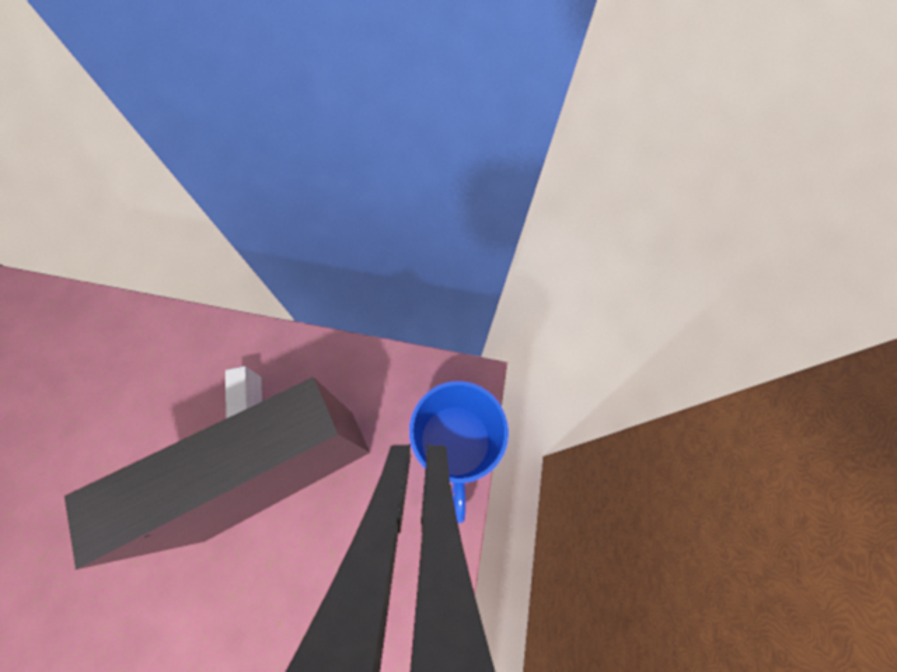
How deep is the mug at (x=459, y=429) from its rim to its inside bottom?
about 0.082 m
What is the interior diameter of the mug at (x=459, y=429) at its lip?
about 0.090 m
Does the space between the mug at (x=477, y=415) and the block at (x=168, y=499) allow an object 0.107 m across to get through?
no
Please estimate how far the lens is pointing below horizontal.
about 68 degrees
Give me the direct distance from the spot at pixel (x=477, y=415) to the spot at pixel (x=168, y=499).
about 0.299 m
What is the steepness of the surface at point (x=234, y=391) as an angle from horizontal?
about 0 degrees
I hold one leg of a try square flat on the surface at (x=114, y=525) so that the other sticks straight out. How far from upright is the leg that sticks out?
about 0 degrees
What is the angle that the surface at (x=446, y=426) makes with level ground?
about 0 degrees
